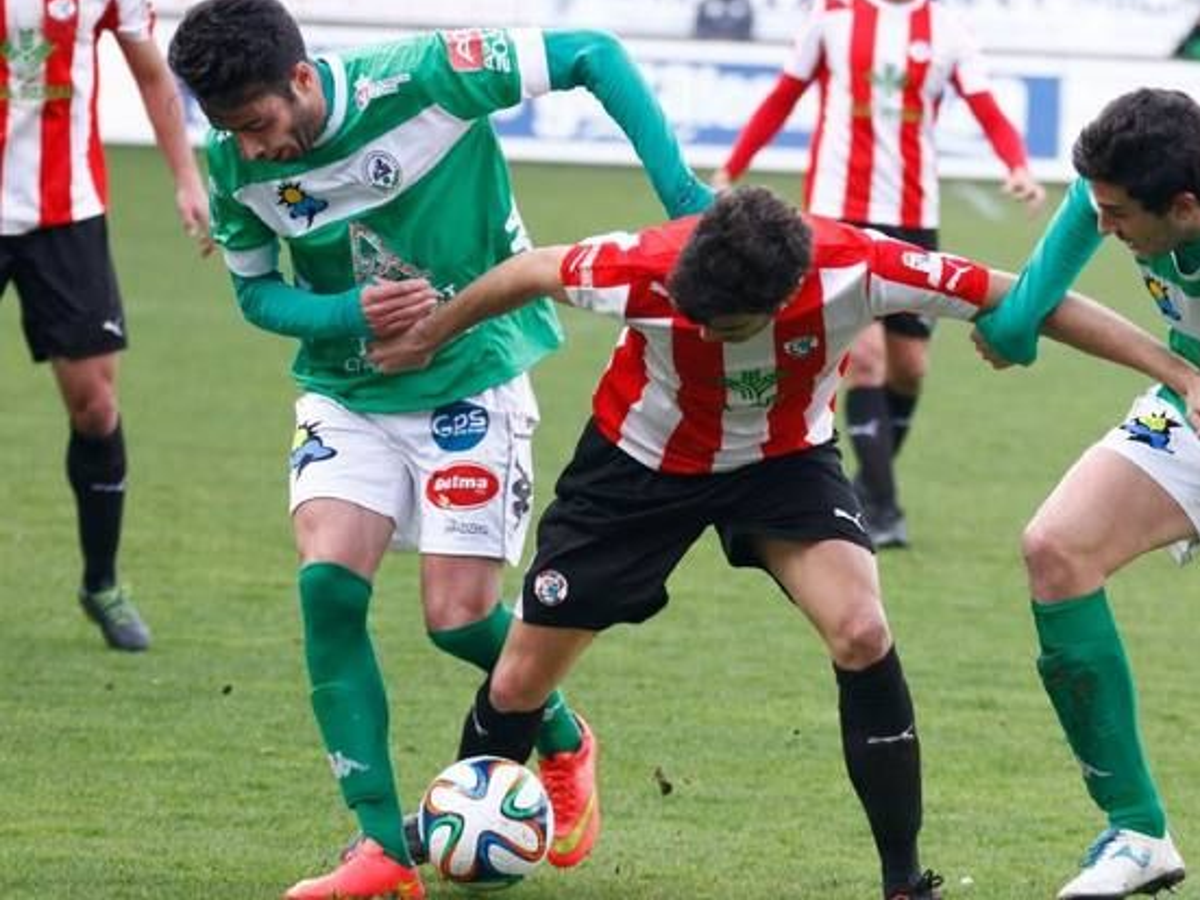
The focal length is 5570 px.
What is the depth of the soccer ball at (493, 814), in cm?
1060.2
